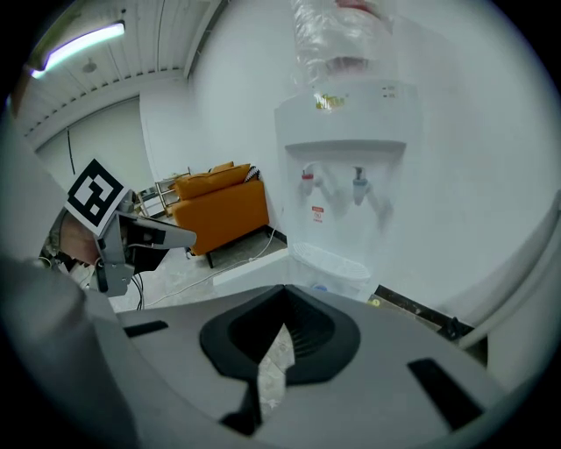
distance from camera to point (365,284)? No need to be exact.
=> 29 cm.
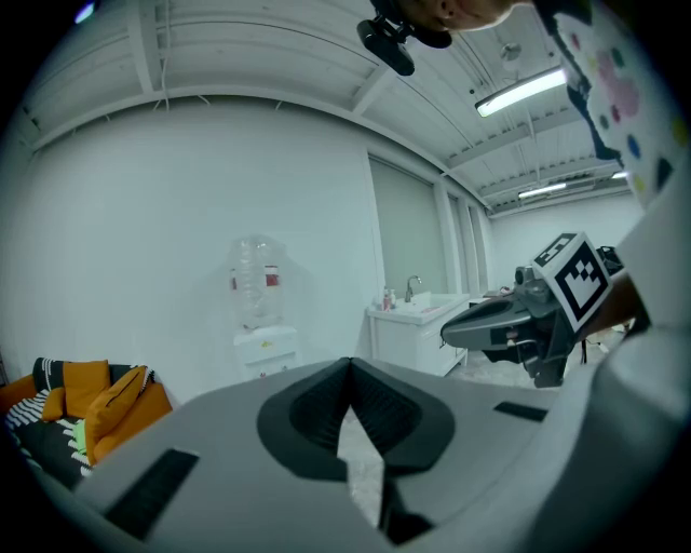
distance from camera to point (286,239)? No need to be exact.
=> 106 cm.
